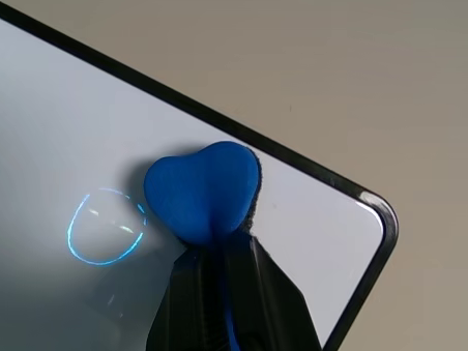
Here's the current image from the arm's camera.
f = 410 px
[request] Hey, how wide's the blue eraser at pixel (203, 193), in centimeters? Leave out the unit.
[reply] 3.7
